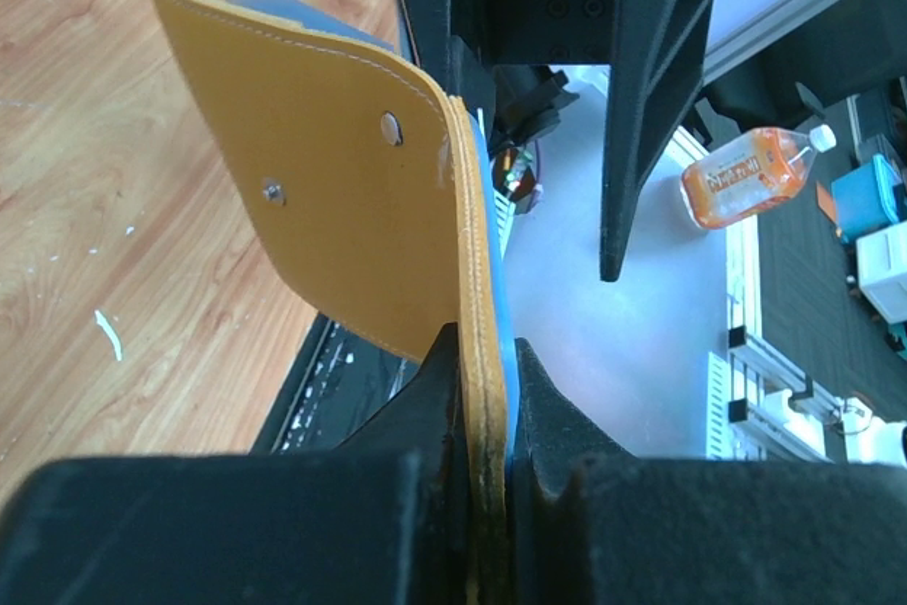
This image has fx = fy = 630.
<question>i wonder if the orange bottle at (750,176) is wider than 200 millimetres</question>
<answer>Nope.</answer>
